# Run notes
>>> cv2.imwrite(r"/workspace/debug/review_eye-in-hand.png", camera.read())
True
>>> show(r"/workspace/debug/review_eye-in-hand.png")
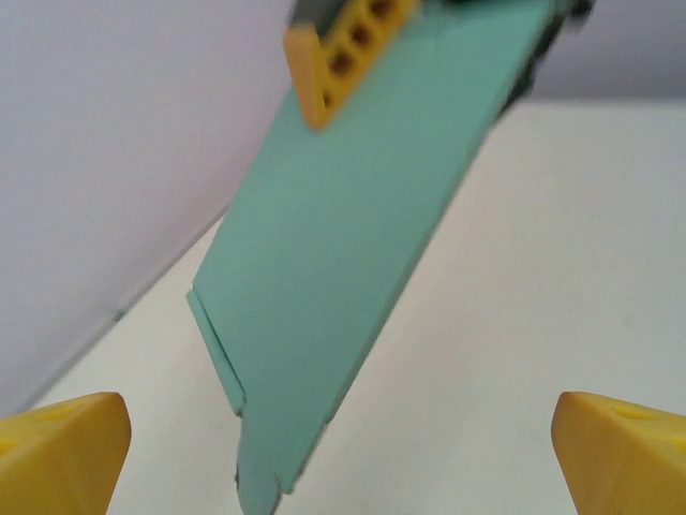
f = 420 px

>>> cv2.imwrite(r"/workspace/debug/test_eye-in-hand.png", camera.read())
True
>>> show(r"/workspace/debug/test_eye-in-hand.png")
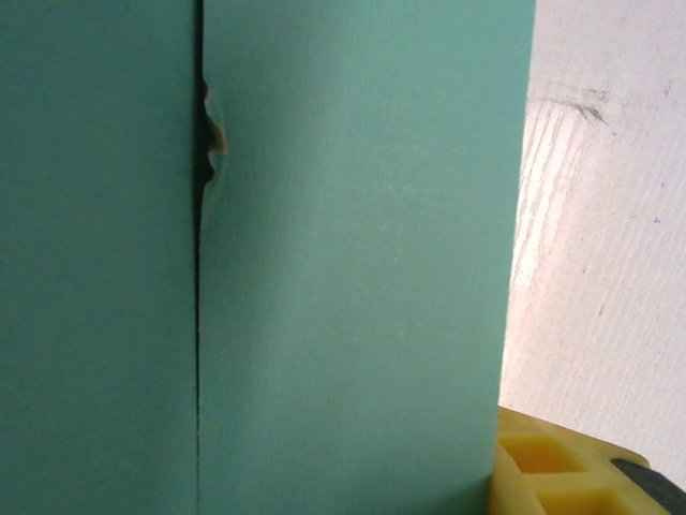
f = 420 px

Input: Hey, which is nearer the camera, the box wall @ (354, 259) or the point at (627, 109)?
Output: the box wall @ (354, 259)
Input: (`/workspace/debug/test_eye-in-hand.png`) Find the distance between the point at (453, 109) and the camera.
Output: 56 millimetres
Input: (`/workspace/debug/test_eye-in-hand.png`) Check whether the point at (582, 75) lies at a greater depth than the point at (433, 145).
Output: yes
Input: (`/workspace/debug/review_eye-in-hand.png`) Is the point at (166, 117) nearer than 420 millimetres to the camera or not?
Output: no
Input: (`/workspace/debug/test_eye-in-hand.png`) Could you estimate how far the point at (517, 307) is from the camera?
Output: 165 millimetres
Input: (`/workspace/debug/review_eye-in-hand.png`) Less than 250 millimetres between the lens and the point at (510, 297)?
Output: no
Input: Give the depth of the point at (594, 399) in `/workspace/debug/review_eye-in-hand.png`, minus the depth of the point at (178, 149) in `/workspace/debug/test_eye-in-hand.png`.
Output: 33 millimetres
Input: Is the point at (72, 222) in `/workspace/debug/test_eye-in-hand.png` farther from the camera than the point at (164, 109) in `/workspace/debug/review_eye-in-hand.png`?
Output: no
